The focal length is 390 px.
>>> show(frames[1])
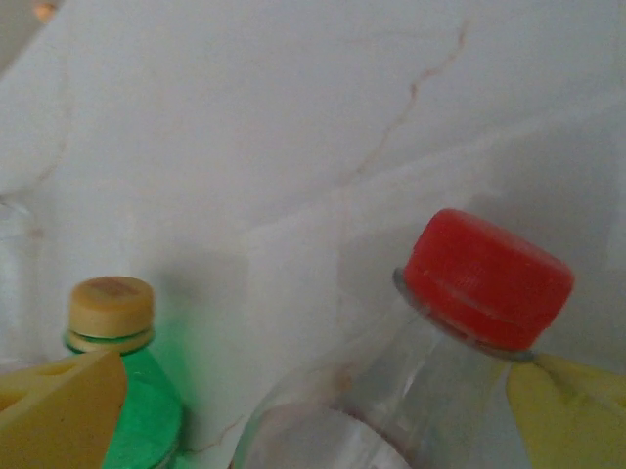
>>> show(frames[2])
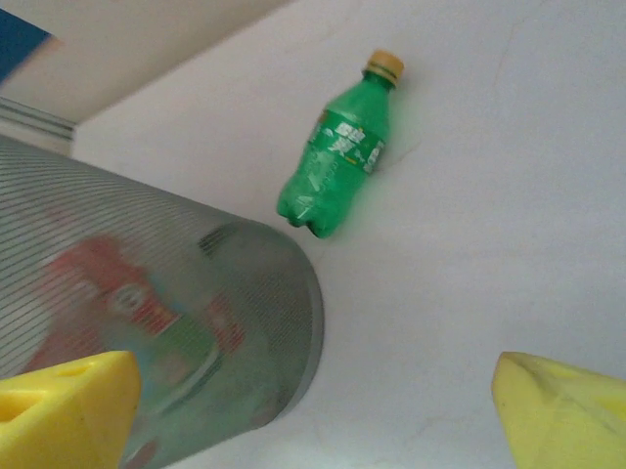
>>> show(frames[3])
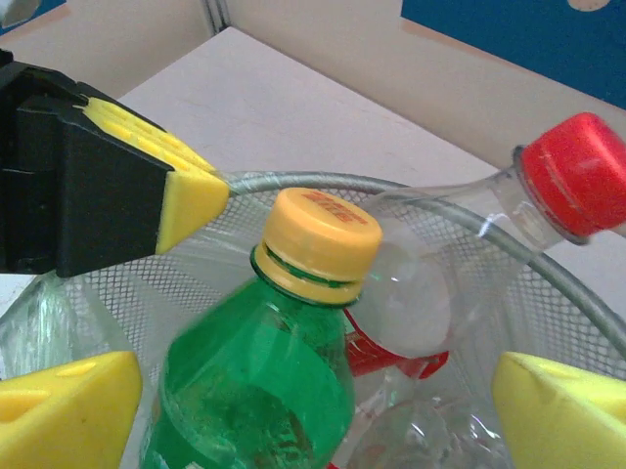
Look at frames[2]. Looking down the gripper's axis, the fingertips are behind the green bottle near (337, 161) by 233 mm.
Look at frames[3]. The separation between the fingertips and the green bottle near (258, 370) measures 16 mm.
